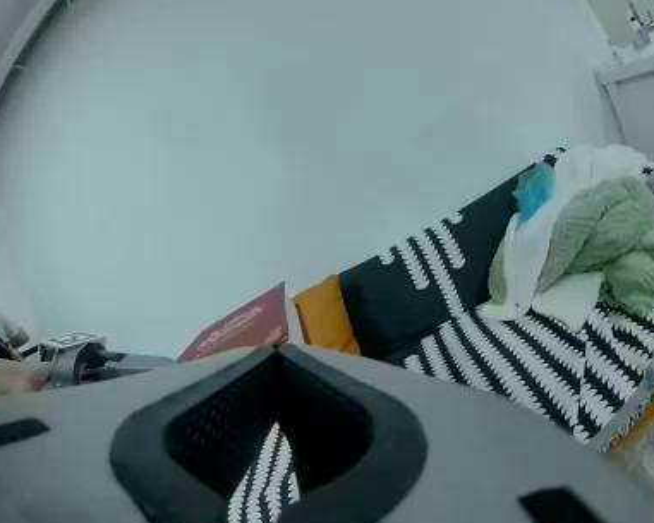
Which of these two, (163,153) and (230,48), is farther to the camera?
(163,153)

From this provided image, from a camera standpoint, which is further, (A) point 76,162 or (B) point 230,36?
(A) point 76,162

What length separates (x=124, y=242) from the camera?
903mm

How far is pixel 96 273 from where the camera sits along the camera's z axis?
0.962 metres

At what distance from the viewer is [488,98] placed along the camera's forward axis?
2.266 ft

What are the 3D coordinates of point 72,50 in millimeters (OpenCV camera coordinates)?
(-1245, -1007, 630)

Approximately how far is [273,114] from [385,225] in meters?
0.516

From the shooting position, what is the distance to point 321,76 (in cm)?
69.3

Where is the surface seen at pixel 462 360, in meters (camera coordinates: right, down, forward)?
(0.351, 0.263, 0.649)

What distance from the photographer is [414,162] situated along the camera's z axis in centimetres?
76.8

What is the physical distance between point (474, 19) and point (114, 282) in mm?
1802

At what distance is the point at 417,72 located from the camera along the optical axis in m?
0.680

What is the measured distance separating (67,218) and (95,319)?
0.551 m

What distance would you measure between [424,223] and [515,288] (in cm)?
32.8

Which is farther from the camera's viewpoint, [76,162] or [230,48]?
[76,162]

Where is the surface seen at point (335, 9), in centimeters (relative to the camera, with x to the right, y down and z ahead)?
(6.3, -82.1, 61.5)

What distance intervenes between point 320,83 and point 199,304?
92.6 centimetres

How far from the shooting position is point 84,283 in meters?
0.989

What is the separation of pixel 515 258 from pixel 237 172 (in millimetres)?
882

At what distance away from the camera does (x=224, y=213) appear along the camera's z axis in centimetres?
84.3

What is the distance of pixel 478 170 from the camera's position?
0.764m
